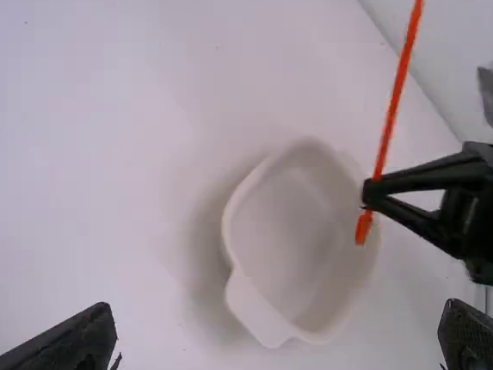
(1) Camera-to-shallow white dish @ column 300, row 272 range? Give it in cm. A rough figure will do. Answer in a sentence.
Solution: In camera coordinates, the shallow white dish @ column 300, row 272 has a depth of 32 cm.
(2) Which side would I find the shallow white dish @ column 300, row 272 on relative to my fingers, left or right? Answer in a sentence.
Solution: Relative to the gripper, the shallow white dish @ column 300, row 272 is on the right.
